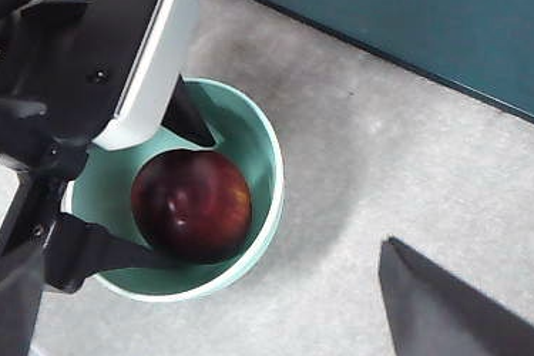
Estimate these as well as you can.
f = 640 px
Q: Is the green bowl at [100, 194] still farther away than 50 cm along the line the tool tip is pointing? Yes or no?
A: No
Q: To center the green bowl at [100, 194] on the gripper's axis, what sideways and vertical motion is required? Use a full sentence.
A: To line the gripper up with the green bowl at [100, 194] in its own frame, it should move 6.2 cm left and 10.2 cm down.
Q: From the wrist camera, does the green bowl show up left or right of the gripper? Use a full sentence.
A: To reach the green bowl, the hand has to go left.
